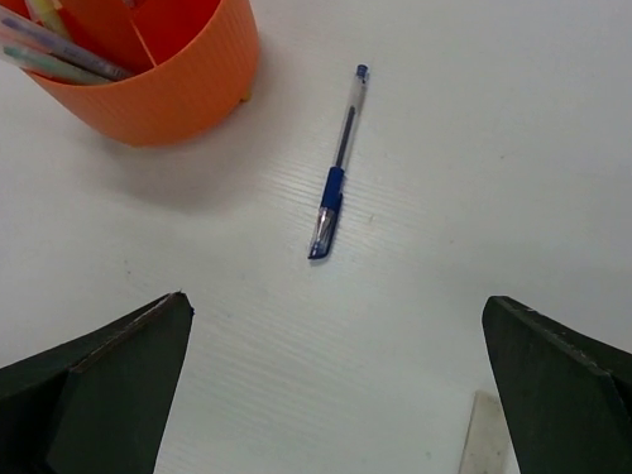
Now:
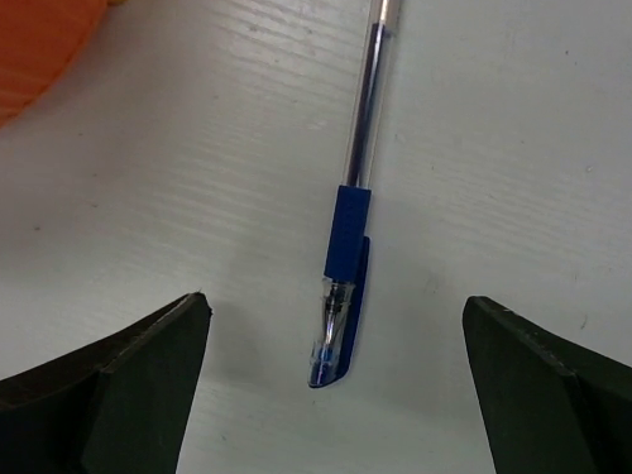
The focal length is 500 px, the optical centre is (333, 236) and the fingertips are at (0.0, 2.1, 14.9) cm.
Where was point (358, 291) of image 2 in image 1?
[336, 215]
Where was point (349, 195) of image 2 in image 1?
[335, 171]
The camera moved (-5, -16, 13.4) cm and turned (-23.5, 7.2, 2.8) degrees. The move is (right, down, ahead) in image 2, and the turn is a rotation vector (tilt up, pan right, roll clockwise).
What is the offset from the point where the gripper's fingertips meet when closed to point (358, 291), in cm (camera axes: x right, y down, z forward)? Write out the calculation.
Same point in image 1: (336, 215)
Lens distortion: small
Without the rotation = (336, 215) rotated by (23.5, -7.2, -2.8) degrees = (262, -7)
Disparity in y = -7 - 291 = -298 px
Pixels from centre = -7 - 236 = -243 px
Depth = (focal length × move down - pixels from centre × move ahead) / disparity = (500 × (-16) - (-243) × 13.4) / (-298) = (-8000 - (-3256.2)) / (-298) = -4743.8 / (-298) = 15.9 cm
Right of the camera = (x - centre x) × depth / focal length = (358 - 333) × 15.9 / 500 = 0.8 cm
Down from the camera = (y - centre y) × depth / focal length = (291 - 236) × 15.9 / 500 = 1.7 cm
Offset = (right, down, depth) - fingertips = (0.8, 1.7, 15.9) - (0.0, 2.1, 14.9) = (0.8, -0.4, 1.0) cm
Between the fingers? maybe
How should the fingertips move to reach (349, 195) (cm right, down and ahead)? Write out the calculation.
Same point in image 1: (335, 171)
Lens distortion: small
Without the rotation = (335, 171) rotated by (23.5, -7.2, -2.8) degrees = (257, -64)
Disparity in y = -64 - 195 = -259 px
Pixels from centre = -64 - 236 = -300 px
Depth = (focal length × move down - pixels from centre × move ahead) / disparity = (500 × (-16) - (-300) × 13.4) / (-259) = (-8000 - (-4020)) / (-259) = -3980 / (-259) = 15.4 cm
Right of the camera = (x - centre x) × depth / focal length = (349 - 333) × 15.4 / 500 = 0.5 cm
Down from the camera = (y - centre y) × depth / focal length = (195 - 236) × 15.4 / 500 = -1.3 cm
Offset = (right, down, depth) - fingertips = (0.5, -1.3, 15.4) - (0.0, 2.1, 14.9) = (0.5, -3.4, 0.5) cm
Between the fingers? no
